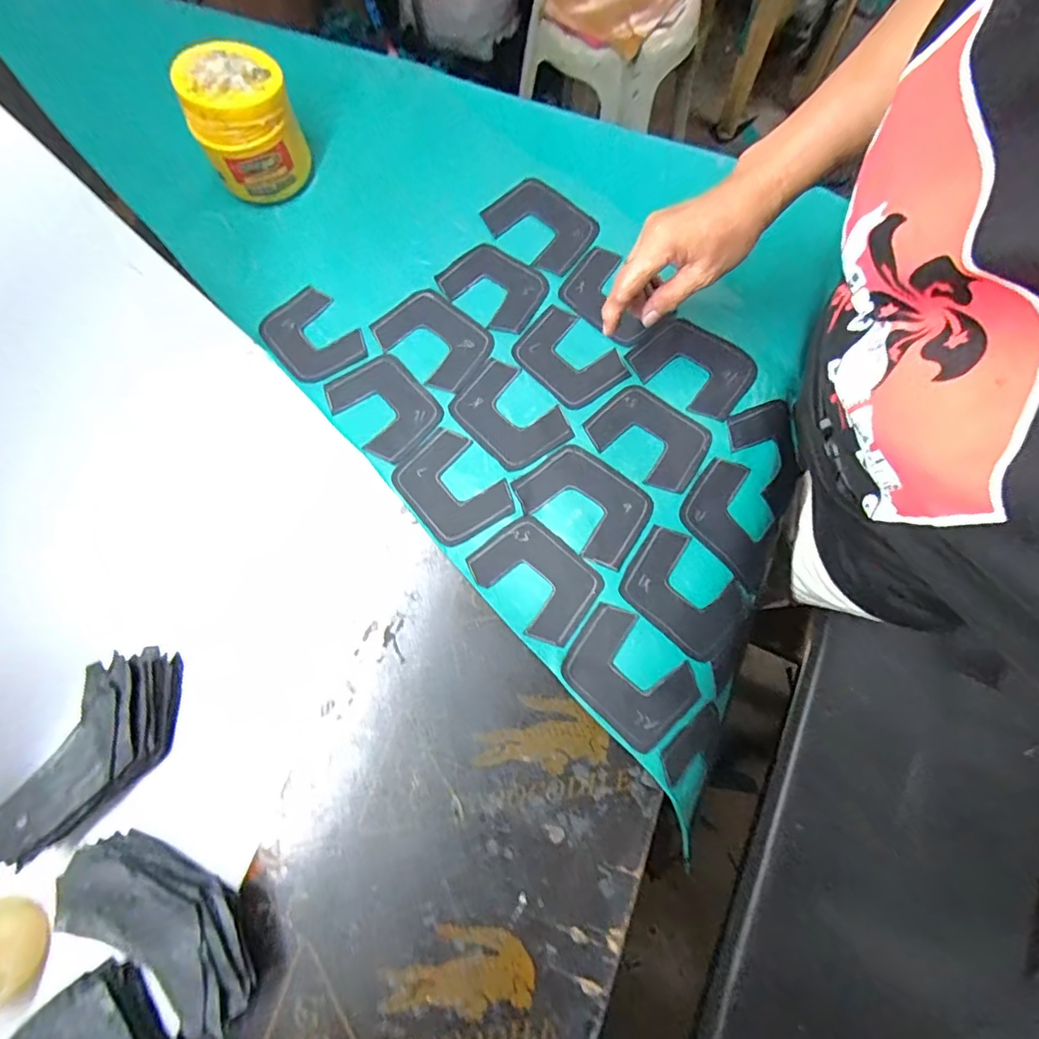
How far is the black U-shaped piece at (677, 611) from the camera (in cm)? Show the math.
Opposite edges: (638, 550), (734, 633)
Real size: about 10.9 cm
Size in the image = sqrt((734 - 638)^2 + (633 - 550)^2) = 127 px
Focal length: about 540 px
Distance from the camera = focal length * real size / size in the image = 540 * 10.9 / 127 = 46.3 cm
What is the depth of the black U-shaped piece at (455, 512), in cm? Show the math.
Opposite edges: (428, 440), (498, 521)
Real size: about 9.5 cm
Size in the image = sqrt((498 - 428)^2 + (521 - 440)^2) = 107 px
Distance from the camera = focal length * real size / size in the image = 540 * 9.5 / 107 = 47.9 cm
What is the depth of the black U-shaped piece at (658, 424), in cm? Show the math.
Opposite edges: (600, 408), (697, 471)
Real size: about 10.5 cm
Size in the image = sqrt((697 - 600)^2 + (471 - 408)^2) = 116 px
Distance from the camera = focal length * real size / size in the image = 540 * 10.5 / 116 = 48.9 cm
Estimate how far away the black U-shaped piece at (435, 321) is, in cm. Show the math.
Opposite edges: (392, 310), (472, 375)
Real size: about 10.0 cm
Size in the image = sqrt((472 - 392)^2 + (375 - 310)^2) = 103 px
Distance from the camera = focal length * real size / size in the image = 540 * 10.0 / 103 = 52.4 cm
